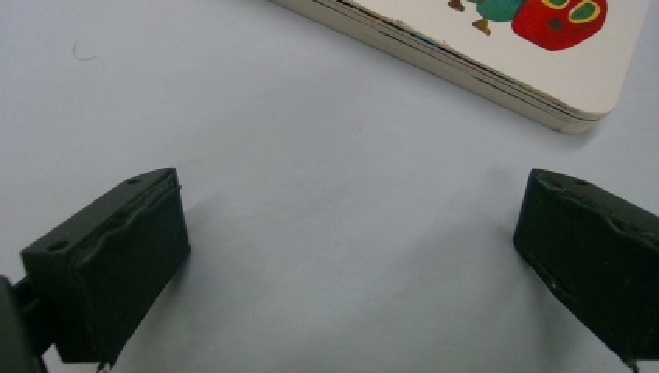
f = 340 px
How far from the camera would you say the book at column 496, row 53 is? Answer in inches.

4.2 in

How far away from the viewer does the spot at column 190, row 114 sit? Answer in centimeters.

11.2 cm

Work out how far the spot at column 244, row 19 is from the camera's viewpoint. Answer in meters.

0.129 m

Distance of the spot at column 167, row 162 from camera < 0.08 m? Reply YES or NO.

NO

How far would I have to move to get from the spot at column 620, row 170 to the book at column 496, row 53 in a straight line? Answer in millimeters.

53 mm

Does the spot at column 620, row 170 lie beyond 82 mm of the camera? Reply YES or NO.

YES

